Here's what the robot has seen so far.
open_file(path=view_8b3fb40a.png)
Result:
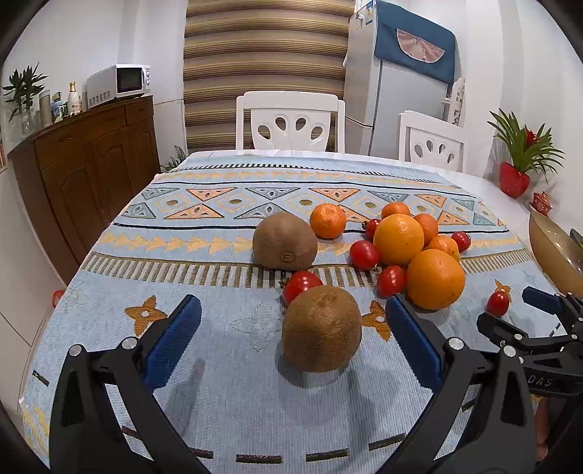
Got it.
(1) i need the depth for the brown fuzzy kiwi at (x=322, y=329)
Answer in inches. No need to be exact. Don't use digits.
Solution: Four inches.
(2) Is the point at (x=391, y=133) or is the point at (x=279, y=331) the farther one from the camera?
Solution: The point at (x=391, y=133).
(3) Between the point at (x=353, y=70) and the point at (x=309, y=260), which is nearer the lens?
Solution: The point at (x=309, y=260).
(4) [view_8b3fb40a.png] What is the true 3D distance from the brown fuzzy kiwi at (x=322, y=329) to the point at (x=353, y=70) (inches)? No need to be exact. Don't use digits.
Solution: Sixty-one inches.
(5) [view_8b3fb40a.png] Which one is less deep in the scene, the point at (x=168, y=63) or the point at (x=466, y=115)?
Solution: The point at (x=466, y=115).
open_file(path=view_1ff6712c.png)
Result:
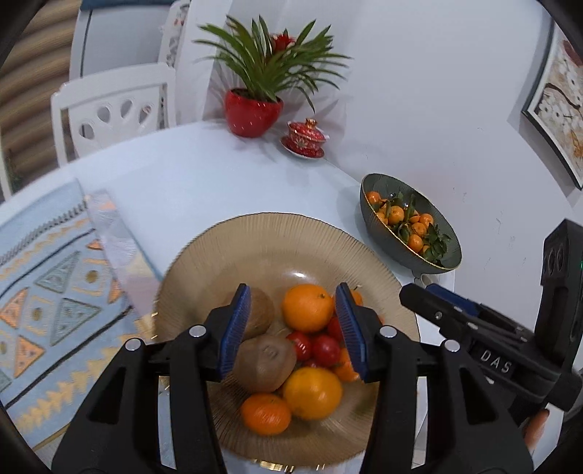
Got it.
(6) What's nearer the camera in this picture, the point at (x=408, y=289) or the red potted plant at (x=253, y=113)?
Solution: The point at (x=408, y=289).
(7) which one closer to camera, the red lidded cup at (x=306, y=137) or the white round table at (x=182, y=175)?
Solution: The white round table.
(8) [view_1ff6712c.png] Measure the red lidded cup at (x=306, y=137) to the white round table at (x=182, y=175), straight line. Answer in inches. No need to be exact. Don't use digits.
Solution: Eleven inches.
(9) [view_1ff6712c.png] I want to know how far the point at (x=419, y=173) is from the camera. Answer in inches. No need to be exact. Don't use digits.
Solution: Nineteen inches.
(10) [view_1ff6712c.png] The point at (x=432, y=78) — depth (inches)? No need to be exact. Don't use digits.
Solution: Thirteen inches.
